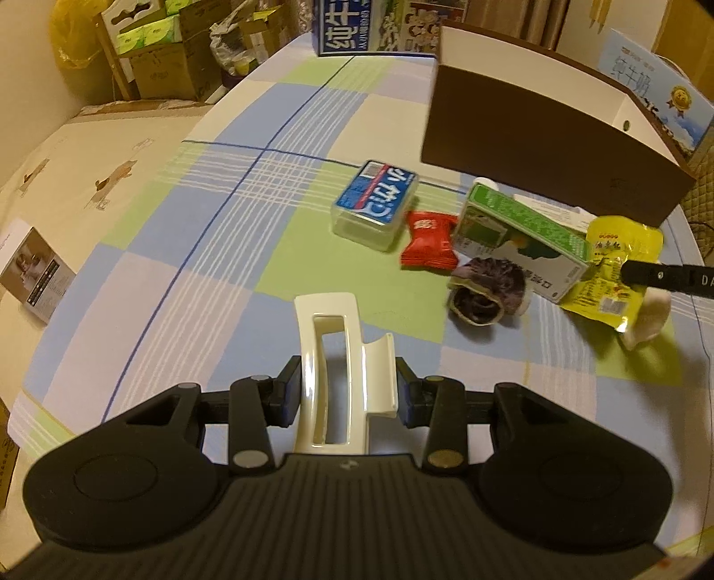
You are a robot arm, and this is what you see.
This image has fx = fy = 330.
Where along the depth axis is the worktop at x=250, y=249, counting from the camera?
27.6 cm
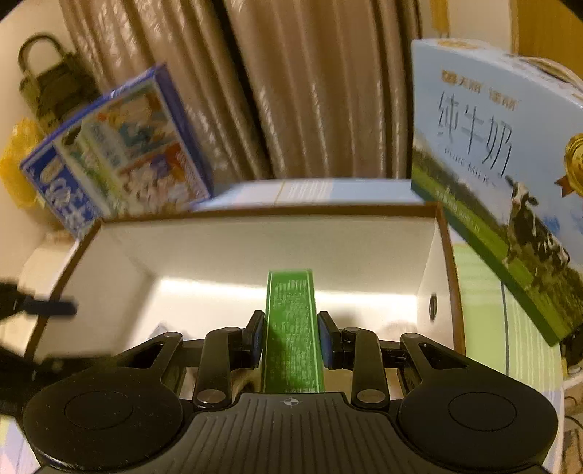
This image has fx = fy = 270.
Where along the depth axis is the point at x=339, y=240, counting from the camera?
20.3 cm
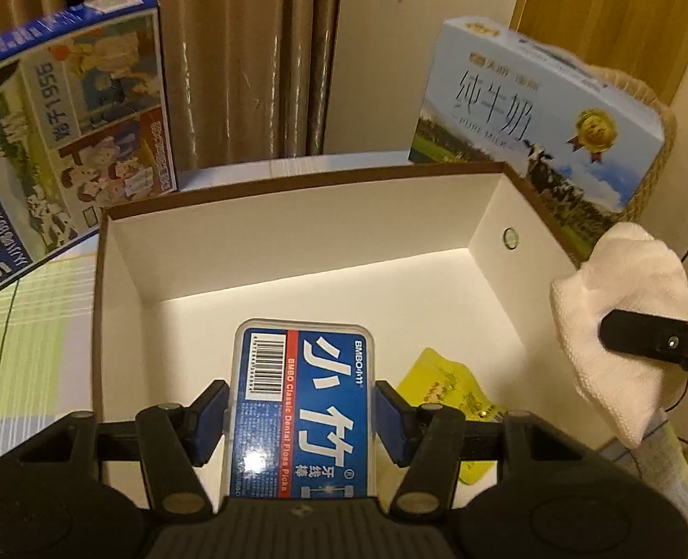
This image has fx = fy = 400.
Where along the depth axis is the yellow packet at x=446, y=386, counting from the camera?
30.2 cm
